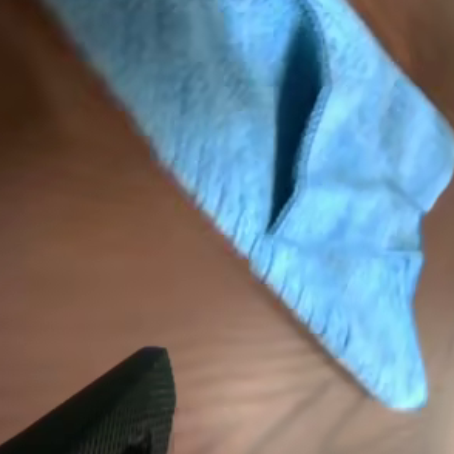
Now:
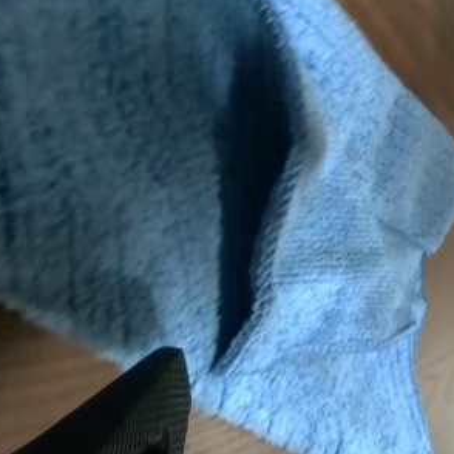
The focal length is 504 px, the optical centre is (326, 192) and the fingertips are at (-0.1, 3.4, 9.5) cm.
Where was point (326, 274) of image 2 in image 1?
[342, 189]
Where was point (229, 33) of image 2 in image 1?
[285, 22]
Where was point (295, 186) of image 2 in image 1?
[320, 121]
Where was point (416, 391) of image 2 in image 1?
[413, 325]
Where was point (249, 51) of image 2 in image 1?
[296, 33]
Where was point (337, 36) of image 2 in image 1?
[351, 30]
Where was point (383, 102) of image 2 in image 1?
[385, 82]
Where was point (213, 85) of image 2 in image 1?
[275, 53]
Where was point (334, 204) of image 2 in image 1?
[347, 143]
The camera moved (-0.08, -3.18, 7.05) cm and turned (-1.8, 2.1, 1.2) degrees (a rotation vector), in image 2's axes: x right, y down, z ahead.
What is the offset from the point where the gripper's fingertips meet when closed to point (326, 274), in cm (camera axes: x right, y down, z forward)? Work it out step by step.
Same point in image 1: (342, 189)
Lens distortion: small
Without the rotation = (342, 189) rotated by (1.8, -2.1, -1.2) degrees = (323, 173)
Shift in y = 173 - 274 = -101 px
Pixels from centre = 173 - 192 = -19 px
Depth = (focal length × move down - pixels from centre × move ahead) / shift = (504 × (-3.18) - (-19) × 7.05) / (-101) = (-1602.72 - (-133.95)) / (-101) = -1468.77 / (-101) = 14.5 cm
Right of the camera = (x - centre x) × depth / focal length = (326 - 326) × 14.5 / 504 = 0.0 cm
Down from the camera = (y - centre y) × depth / focal length = (274 - 192) × 14.5 / 504 = 2.4 cm
Offset = (right, down, depth) - fingertips = (0.0, 2.4, 14.5) - (-0.1, 3.4, 9.5) = (0.1, -1.0, 5.0) cm
If I closed now, would that point be between the fingertips? no
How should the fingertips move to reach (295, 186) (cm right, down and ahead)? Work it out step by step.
Same point in image 1: (320, 121)
Lens distortion: small
Without the rotation = (320, 121) rotated by (1.8, -2.1, -1.2) degrees = (300, 105)
Shift in y = 105 - 186 = -81 px
Pixels from centre = 105 - 192 = -87 px
Depth = (focal length × move down - pixels from centre × move ahead) / shift = (504 × (-3.18) - (-87) × 7.05) / (-81) = (-1602.72 - (-613.35)) / (-81) = -989.37 / (-81) = 12.2 cm
Right of the camera = (x - centre x) × depth / focal length = (295 - 326) × 12.2 / 504 = -0.8 cm
Down from the camera = (y - centre y) × depth / focal length = (186 - 192) × 12.2 / 504 = -0.1 cm
Offset = (right, down, depth) - fingertips = (-0.8, -0.1, 12.2) - (-0.1, 3.4, 9.5) = (-0.7, -3.5, 2.7) cm
If I closed now, would that point be between the fingertips? no
